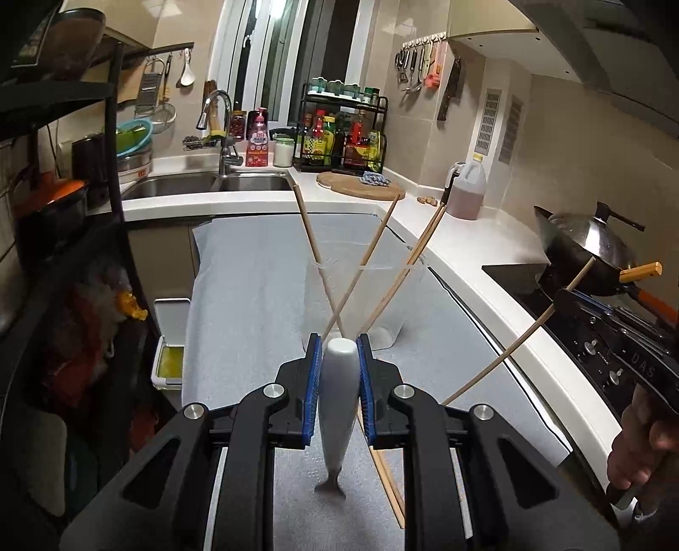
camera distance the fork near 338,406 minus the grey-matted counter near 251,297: -327 millimetres
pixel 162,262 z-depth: 687 millimetres
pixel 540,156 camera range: 705 millimetres
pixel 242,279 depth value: 468 millimetres
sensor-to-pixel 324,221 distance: 735 millimetres
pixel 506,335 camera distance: 382 millimetres
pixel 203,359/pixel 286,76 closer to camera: Pixel 203,359
